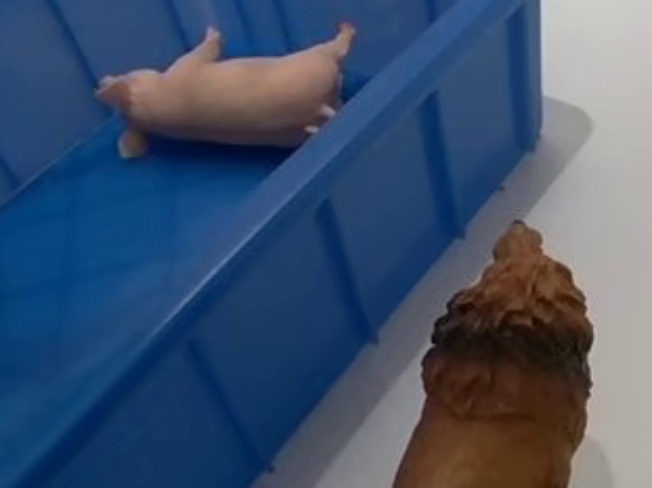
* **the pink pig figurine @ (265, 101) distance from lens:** 28.1cm
